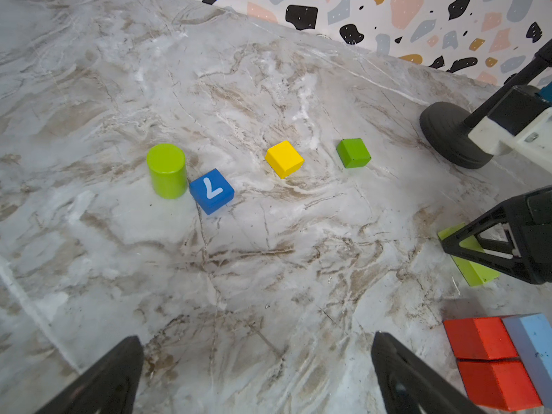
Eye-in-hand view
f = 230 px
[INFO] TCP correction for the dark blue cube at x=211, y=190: Left: 4.1 cm, up: 1.4 cm.
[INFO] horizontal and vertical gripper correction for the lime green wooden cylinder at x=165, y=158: Left: 7.4 cm, up: 4.3 cm.
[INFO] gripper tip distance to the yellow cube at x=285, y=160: 18.8 cm.
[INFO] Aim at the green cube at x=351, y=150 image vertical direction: Up.
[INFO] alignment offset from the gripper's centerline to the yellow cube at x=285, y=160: Right: 3.0 cm, up: 2.8 cm.
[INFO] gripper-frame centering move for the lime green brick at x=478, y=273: Right: 23.1 cm, down: 7.0 cm.
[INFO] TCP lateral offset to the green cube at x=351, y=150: Right: 11.2 cm.
